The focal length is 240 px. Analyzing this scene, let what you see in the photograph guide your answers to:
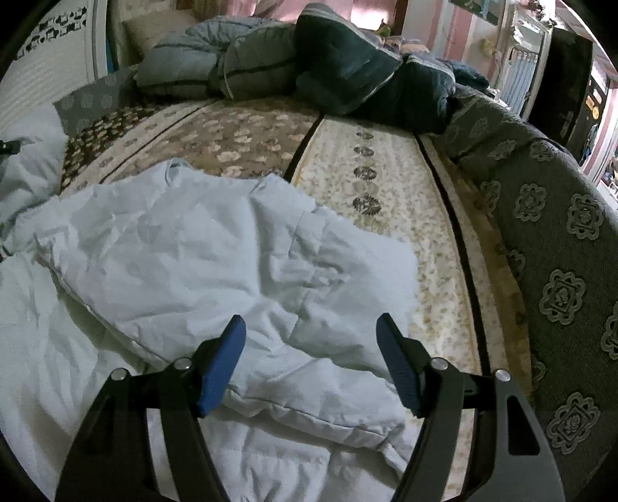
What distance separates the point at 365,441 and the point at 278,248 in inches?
6.67

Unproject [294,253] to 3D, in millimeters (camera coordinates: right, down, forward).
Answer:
(-12, -1, 195)

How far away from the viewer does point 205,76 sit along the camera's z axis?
0.65m

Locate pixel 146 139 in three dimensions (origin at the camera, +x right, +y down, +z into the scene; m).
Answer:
(-0.445, -0.312, 0.476)

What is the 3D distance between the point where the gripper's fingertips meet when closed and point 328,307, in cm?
4.5

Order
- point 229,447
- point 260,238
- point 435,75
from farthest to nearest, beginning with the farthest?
point 435,75, point 260,238, point 229,447

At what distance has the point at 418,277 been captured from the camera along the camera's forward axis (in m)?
0.28

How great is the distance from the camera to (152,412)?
4.88 inches

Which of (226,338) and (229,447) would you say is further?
(229,447)

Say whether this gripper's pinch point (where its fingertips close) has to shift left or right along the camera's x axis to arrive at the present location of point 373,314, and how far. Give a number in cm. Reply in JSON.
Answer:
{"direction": "right", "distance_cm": 4.8}

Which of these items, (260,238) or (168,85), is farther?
(168,85)

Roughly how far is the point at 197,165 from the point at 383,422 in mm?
465

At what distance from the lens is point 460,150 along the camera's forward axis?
485 millimetres

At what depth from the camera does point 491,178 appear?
37.1 cm

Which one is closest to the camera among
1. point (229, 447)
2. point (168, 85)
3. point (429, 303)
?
point (229, 447)

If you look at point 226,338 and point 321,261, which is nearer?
point 226,338

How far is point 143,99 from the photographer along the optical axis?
2.383 ft

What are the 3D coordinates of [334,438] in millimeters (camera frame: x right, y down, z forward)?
(18, 132, 133)

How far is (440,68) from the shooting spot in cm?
50.2

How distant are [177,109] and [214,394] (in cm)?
90.6

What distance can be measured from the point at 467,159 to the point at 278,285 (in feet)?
1.82

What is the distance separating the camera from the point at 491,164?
0.37 meters

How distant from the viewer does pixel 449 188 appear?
0.42 metres

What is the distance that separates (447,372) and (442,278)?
0.833 ft

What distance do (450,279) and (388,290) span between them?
15.5 centimetres

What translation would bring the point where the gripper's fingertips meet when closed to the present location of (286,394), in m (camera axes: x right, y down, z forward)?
(-0.017, 0.055, 0.007)

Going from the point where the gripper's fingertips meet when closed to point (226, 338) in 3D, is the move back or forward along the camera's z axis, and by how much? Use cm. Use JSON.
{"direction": "back", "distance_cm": 4.1}
